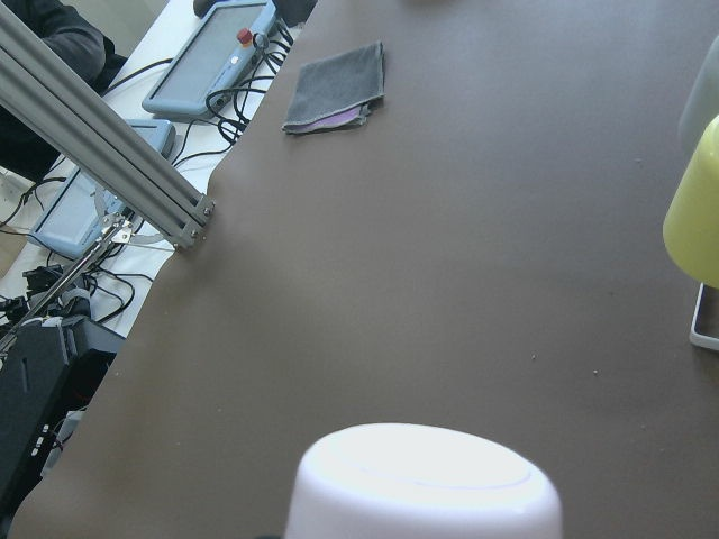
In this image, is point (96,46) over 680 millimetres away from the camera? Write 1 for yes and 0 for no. 1
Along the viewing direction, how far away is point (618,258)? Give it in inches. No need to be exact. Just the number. 16
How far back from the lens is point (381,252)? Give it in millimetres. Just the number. 511
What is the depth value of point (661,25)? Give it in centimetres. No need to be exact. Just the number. 51
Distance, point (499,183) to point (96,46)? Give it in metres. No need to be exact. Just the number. 1.27
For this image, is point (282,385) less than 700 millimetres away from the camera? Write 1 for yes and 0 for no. 1
